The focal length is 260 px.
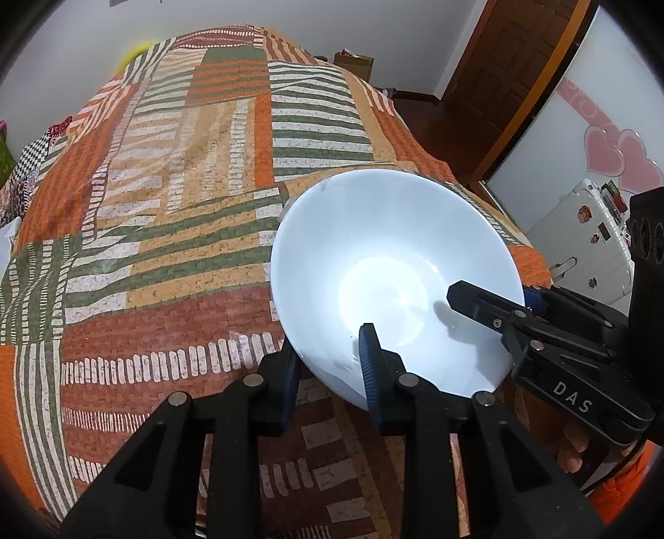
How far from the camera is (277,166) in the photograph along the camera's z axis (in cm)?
24.3

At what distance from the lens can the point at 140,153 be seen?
200 millimetres

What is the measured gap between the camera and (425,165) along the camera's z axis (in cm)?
28.8

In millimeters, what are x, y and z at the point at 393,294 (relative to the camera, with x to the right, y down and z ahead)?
(40, 18, 165)

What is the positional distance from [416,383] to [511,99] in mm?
1961

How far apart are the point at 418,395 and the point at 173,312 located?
136mm

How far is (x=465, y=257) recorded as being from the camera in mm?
159

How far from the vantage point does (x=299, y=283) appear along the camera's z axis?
12.6 centimetres

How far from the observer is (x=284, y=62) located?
12.35 inches

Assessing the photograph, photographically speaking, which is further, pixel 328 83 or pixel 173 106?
pixel 328 83

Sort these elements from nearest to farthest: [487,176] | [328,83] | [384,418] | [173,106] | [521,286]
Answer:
[384,418] → [521,286] → [173,106] → [328,83] → [487,176]

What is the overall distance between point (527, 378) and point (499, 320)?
40mm

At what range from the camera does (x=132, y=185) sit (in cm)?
18.7

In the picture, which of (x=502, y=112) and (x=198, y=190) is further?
(x=502, y=112)

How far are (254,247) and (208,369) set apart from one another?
0.081 metres

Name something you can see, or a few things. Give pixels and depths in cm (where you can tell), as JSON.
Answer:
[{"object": "bowl", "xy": [395, 282], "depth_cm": 16.9}, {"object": "door", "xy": [510, 66]}, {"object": "quilt", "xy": [165, 199], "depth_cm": 19.9}]

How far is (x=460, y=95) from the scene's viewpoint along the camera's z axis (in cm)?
148.8

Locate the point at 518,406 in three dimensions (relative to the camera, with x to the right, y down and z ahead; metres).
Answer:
(0.123, 0.092, 0.116)
